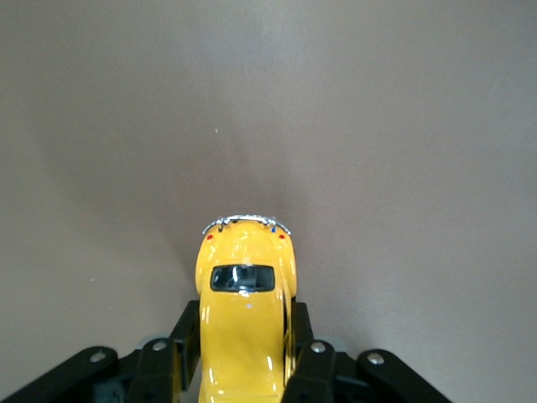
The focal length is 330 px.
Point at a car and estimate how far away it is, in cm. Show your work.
Pixel: (245, 264)
Edge pixels: (200, 308), (290, 308)
Size in the image = 290 - 200 = 90 px
Actual size ≈ 3.9 cm
Distance from the camera = focal length · actual size / size in the image = 330 · 3.9 / 90 = 14.3 cm
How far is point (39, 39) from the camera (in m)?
0.188
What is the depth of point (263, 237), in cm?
14.6
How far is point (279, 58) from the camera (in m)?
0.184
